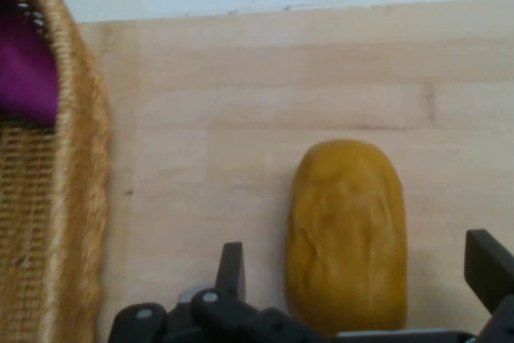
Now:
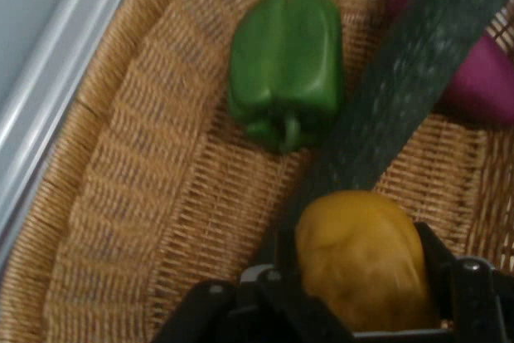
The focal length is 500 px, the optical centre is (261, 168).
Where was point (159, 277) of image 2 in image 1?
out of view
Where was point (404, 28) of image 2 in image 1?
out of view
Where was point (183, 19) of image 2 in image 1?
out of view
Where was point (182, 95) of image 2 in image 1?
out of view
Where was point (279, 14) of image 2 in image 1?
out of view
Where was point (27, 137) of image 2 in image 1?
out of view
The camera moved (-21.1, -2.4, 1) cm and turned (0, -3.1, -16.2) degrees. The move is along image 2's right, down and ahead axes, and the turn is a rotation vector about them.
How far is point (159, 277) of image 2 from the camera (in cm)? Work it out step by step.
Same point in image 1: out of view, so can't triangulate
Depth ≈ 28.1 cm
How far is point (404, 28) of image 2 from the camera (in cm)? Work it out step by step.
Same point in image 1: out of view, so can't triangulate
Depth ≈ 23.9 cm
